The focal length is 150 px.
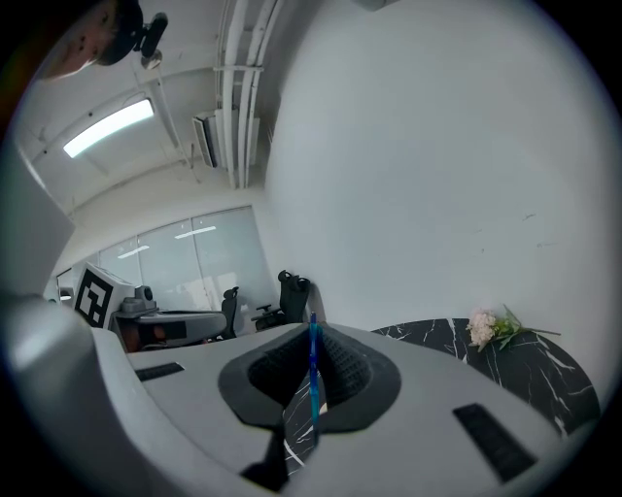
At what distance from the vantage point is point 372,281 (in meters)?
0.78

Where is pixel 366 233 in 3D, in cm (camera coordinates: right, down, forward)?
(28.1, -8.3, 74.3)

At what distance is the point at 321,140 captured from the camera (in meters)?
0.85

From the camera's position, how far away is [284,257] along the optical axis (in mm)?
2495

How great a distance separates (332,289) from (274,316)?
1151 mm

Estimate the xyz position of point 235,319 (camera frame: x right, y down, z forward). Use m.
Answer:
(-1.319, 1.203, 2.196)

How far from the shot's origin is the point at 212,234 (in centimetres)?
227.7

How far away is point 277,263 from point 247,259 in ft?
1.75

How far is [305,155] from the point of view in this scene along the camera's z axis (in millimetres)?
1073

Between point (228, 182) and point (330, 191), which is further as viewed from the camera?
point (228, 182)

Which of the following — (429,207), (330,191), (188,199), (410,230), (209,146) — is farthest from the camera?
(188,199)

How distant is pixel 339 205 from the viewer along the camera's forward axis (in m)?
0.88

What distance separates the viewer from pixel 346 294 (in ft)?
3.46

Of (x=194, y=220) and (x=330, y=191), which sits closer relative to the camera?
(x=330, y=191)

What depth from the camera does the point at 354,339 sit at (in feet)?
0.25

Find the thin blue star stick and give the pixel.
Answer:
[313,380]

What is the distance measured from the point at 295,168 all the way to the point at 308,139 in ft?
1.12

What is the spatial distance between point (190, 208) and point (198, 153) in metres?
1.04
